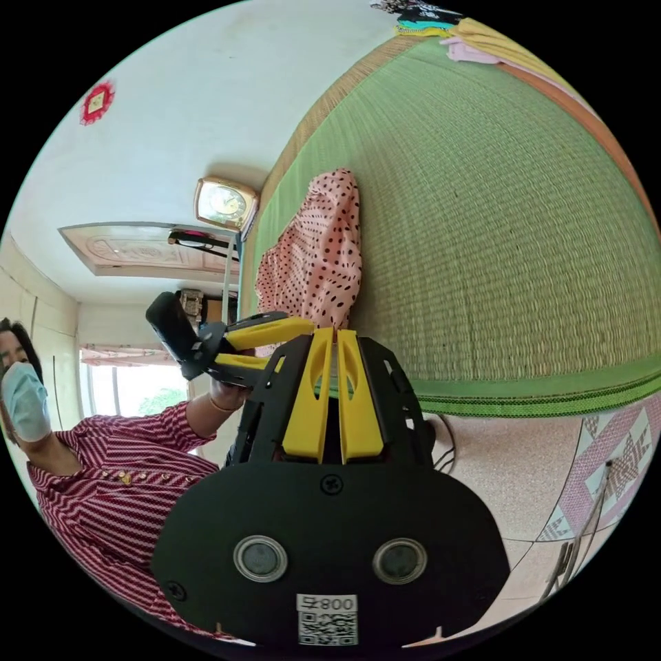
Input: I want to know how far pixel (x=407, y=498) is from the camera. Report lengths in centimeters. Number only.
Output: 4.1
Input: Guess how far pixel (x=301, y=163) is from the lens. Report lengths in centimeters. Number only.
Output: 48.5
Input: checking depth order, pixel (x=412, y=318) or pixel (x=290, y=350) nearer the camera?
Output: pixel (x=290, y=350)
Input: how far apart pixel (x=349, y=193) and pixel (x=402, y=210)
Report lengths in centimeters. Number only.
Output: 9.7
